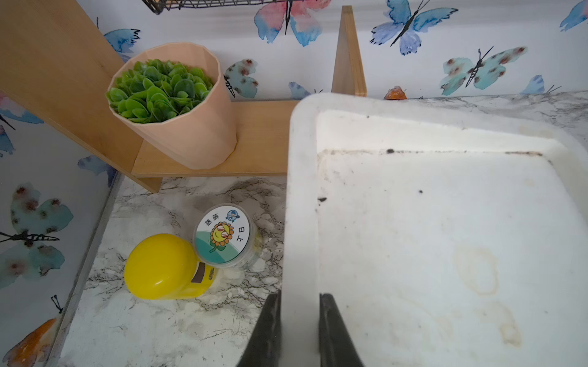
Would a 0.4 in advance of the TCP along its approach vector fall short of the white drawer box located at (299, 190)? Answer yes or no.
Yes
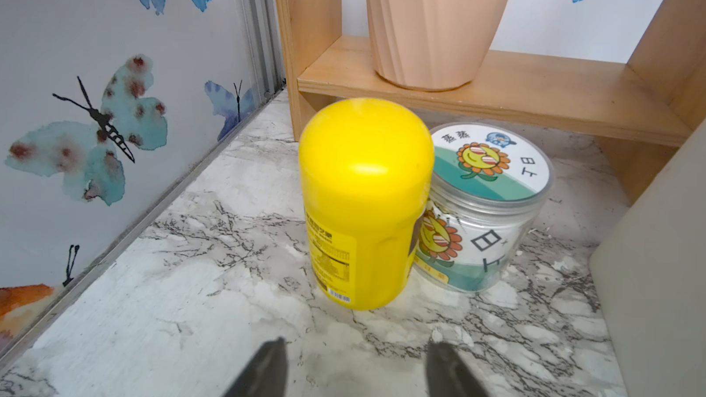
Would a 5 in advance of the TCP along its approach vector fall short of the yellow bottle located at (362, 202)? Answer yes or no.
No
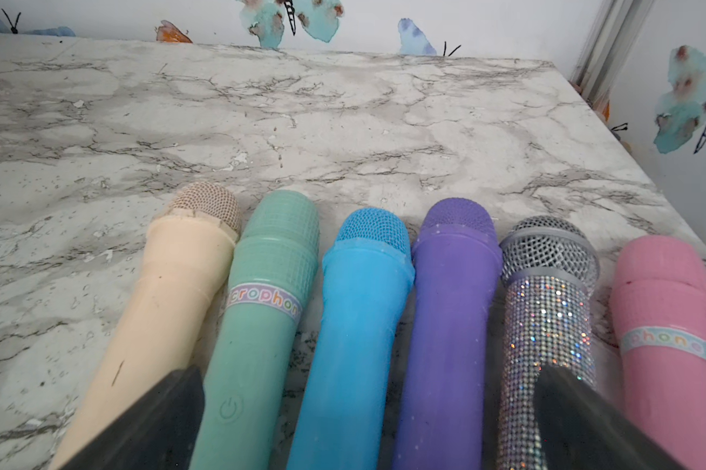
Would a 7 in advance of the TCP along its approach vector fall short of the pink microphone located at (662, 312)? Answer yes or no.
No
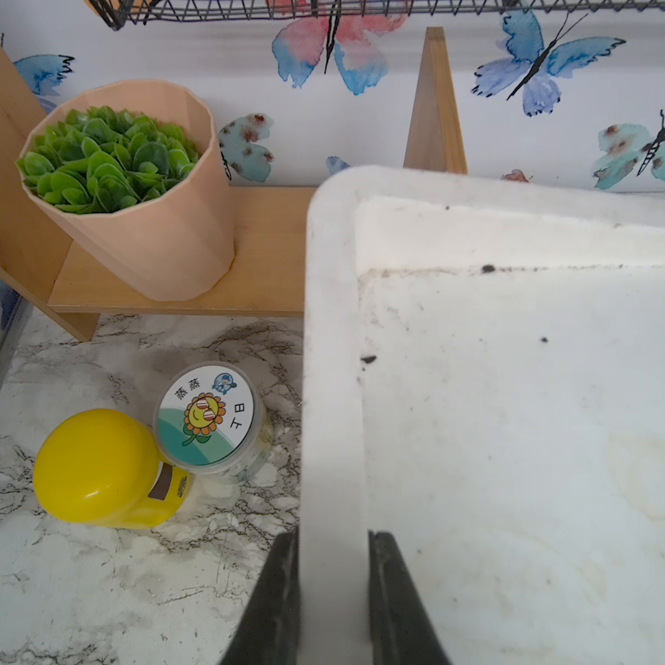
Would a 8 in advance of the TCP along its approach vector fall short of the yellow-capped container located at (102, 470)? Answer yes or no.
No
